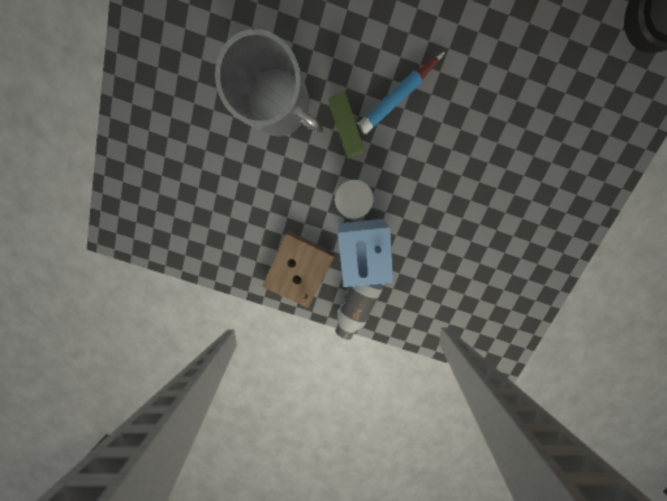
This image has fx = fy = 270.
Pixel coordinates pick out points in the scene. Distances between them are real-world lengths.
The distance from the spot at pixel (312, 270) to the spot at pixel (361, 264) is 3.2 inches.
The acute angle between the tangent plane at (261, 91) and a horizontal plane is 0 deg.
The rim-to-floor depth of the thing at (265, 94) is 3.5 inches.
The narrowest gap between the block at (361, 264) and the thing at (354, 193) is 0.3 inches.
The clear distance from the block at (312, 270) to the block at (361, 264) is 0.4 inches.
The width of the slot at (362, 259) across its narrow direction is 0.5 inches.
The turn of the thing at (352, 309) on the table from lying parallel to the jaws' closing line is 67 deg.
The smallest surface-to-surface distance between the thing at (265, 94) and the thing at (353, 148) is 0.7 inches.
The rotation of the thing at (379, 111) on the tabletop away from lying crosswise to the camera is 41 deg.
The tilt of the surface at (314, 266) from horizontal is 0 deg.
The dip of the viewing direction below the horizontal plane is 75 deg.
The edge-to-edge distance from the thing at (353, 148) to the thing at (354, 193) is 1.1 inches.
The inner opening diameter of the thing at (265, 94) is 3.1 inches.
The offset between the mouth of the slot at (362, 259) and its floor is 0.7 inches.
